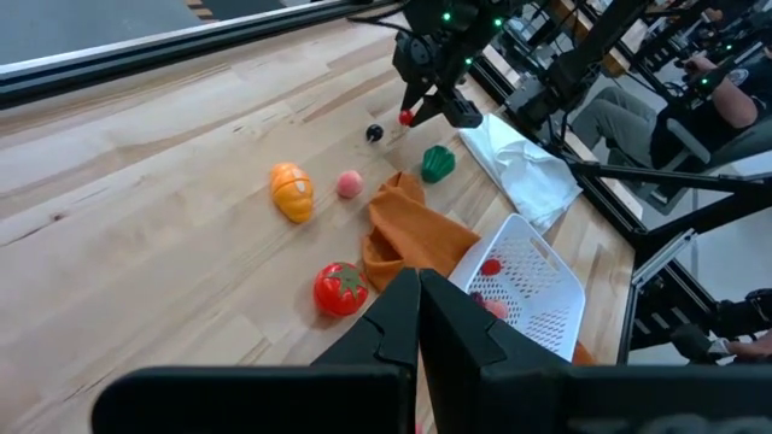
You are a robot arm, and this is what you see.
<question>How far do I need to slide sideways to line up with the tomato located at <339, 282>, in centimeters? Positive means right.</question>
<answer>-5.8</answer>
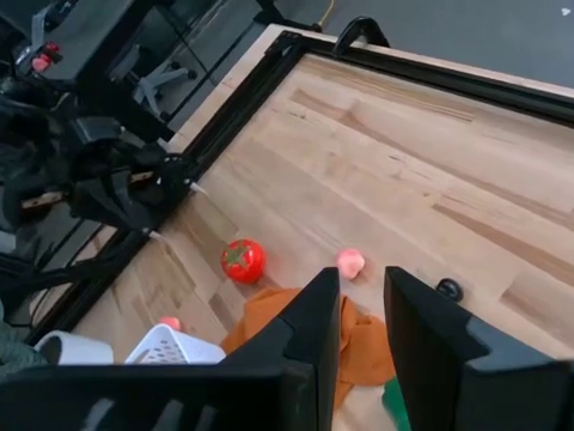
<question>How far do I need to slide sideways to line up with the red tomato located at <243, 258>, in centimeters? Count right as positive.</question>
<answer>-11.6</answer>
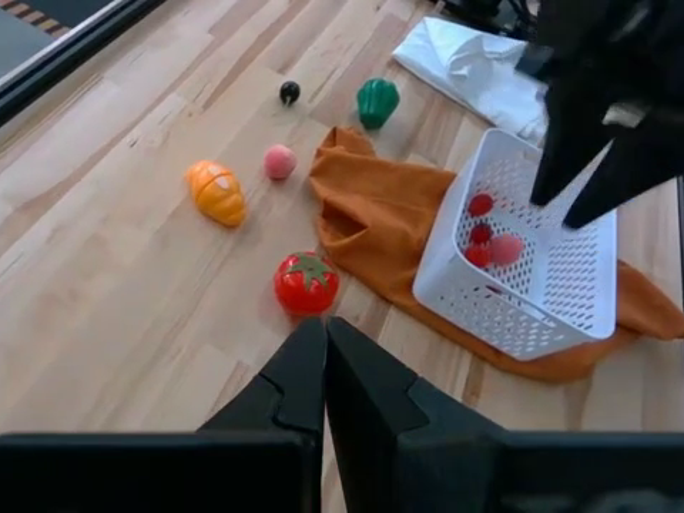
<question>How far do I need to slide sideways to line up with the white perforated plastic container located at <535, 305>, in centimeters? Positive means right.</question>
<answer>17.7</answer>
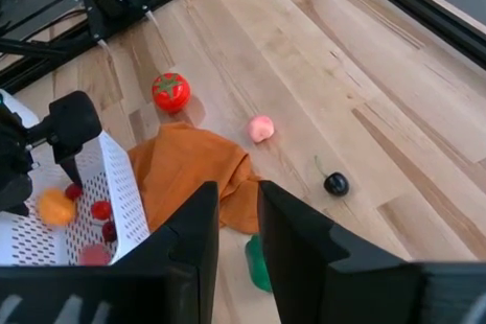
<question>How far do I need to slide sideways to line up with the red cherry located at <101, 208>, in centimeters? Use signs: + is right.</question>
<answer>-14.5</answer>
